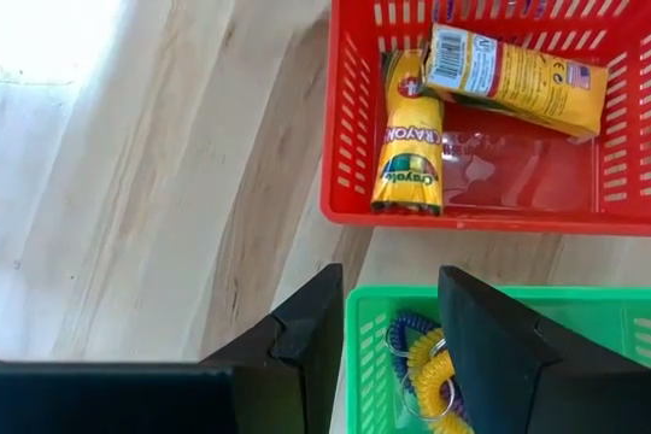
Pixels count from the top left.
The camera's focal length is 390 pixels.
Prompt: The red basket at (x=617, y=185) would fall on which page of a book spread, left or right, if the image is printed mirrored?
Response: left

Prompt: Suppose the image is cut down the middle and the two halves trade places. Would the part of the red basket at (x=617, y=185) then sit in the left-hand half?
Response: yes

